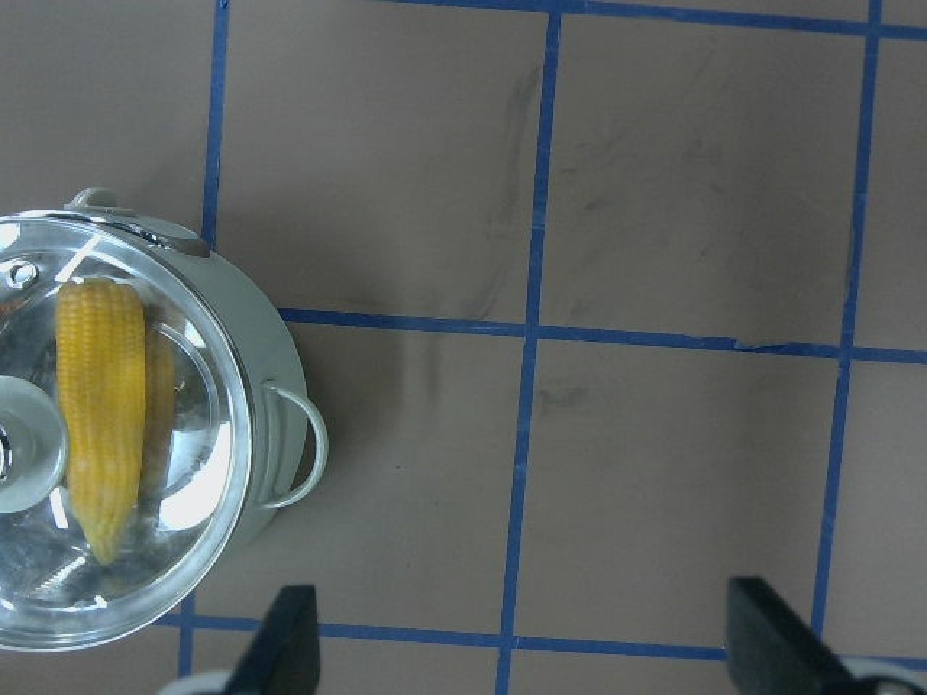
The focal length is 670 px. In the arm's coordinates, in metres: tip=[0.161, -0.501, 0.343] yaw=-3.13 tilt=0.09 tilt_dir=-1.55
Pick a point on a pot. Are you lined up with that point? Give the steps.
Pot: at (213, 459)
Where the gripper would land: (485, 424)
Offset right in the picture ≈ -0.163 m
Offset up in the picture ≈ -0.006 m
Picture right, in the arm's axes = (cos(yaw), sin(yaw)) = (cos(-3.13), sin(-3.13)) = (-1.000, -0.012)
Picture up, in the arm's axes = (-sin(yaw), cos(yaw)) = (0.012, -1.000)
Move = offset right × picture right + offset up × picture up = -0.163 × (-1.000, -0.012) + (-0.006) × (0.012, -1.000) = (0.163, 0.008) m
Goal = tip + move = (0.161, -0.501) + (0.163, 0.008) = (0.324, -0.493) m
Distance to move = √(0.163² + 0.008²) = 0.163 m
Lined up (within 0.02 m)? 0.163 ≥ 0.02, so no
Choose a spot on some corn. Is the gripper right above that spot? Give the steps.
Corn: at (102, 314)
Where the gripper would land: (485, 424)
Offset right in the picture ≈ -0.228 m
Offset up in the picture ≈ 0.081 m
Picture right, in the arm's axes = (cos(yaw), sin(yaw)) = (cos(-3.13), sin(-3.13)) = (-1.000, -0.012)
Picture up, in the arm's axes = (-sin(yaw), cos(yaw)) = (0.012, -1.000)
Move = offset right × picture right + offset up × picture up = -0.228 × (-1.000, -0.012) + 0.081 × (0.012, -1.000) = (0.229, -0.078) m
Goal = tip + move = (0.161, -0.501) + (0.229, -0.078) = (0.390, -0.579) m
Distance to move = √(0.229² + (-0.078)²) = 0.242 m
Lined up (within 0.02 m)? 0.242 ≥ 0.02, so no
